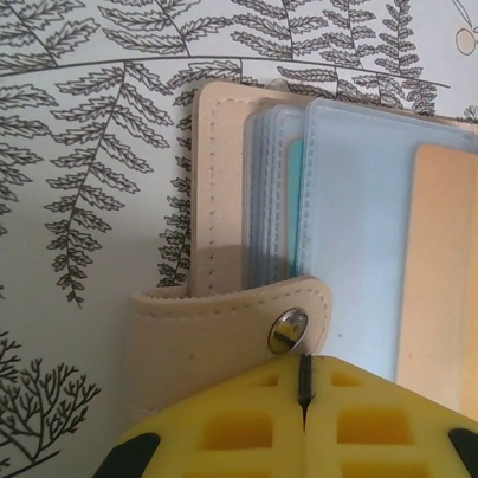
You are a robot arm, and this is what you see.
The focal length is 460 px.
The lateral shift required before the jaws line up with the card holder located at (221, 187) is 0.016 m left.
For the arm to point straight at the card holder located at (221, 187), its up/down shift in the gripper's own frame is 0.036 m up.
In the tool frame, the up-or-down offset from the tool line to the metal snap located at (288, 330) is 0.011 m up.
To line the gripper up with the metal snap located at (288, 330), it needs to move 0.003 m left.
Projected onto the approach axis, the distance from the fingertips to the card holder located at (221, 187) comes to 0.015 m.
